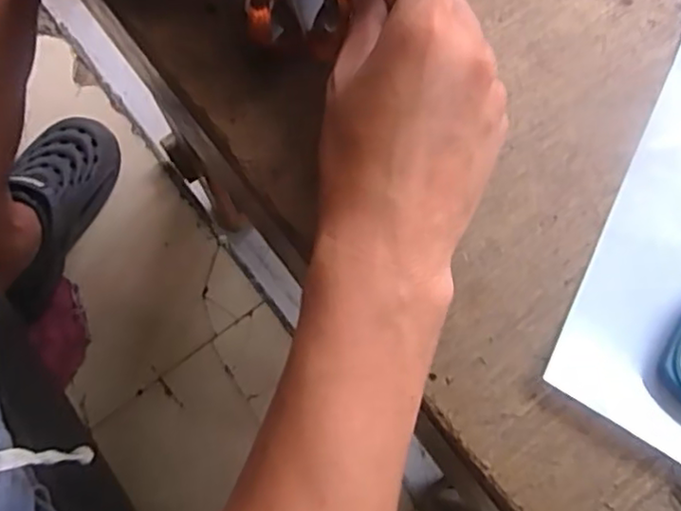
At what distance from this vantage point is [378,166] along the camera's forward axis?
0.240 metres

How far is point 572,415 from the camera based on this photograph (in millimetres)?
278

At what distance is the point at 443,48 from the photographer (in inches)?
9.10

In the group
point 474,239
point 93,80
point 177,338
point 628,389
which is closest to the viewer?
point 628,389

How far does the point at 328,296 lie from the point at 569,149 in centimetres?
16.1

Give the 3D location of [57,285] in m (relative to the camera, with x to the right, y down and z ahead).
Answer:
(-0.338, 0.033, 0.803)

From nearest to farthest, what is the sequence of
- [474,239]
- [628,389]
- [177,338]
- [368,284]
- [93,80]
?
[368,284]
[628,389]
[474,239]
[177,338]
[93,80]

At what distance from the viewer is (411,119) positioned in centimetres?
23.5

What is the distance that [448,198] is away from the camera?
248mm

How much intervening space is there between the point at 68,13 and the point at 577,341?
1113mm

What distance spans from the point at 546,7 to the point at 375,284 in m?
0.211

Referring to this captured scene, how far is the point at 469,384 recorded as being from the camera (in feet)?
0.941

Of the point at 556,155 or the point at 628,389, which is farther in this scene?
the point at 556,155

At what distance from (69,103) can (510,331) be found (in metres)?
0.810

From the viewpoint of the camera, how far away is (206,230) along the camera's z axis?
837 millimetres

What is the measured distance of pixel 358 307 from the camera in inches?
9.31

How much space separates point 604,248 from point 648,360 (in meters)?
0.055

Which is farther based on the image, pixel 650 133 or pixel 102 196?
pixel 102 196

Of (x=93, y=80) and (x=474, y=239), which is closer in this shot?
(x=474, y=239)

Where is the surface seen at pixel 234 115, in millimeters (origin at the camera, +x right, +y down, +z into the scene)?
(-54, -74, 332)

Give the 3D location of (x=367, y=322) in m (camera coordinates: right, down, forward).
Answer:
(0.011, 0.024, 0.236)

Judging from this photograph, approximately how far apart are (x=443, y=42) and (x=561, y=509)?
0.196 m

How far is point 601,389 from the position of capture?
277 mm
